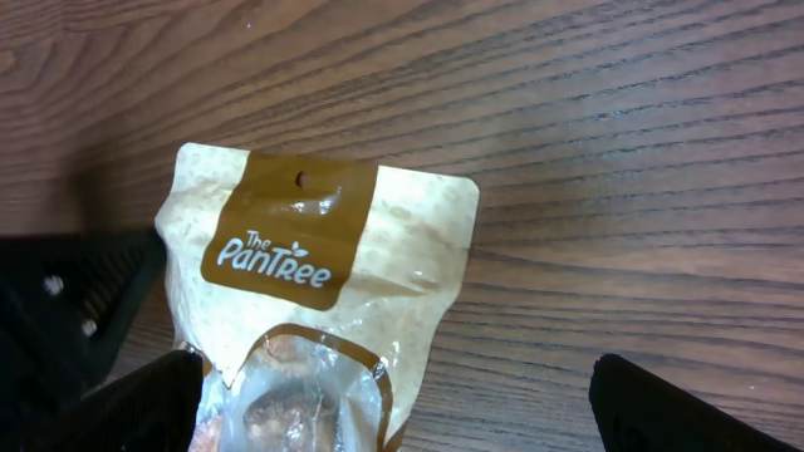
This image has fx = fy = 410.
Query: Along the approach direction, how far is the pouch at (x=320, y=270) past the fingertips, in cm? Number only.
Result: 7.4
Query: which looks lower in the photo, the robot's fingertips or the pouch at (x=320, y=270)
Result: the robot's fingertips
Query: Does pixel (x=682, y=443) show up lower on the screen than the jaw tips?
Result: yes
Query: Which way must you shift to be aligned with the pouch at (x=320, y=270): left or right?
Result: left
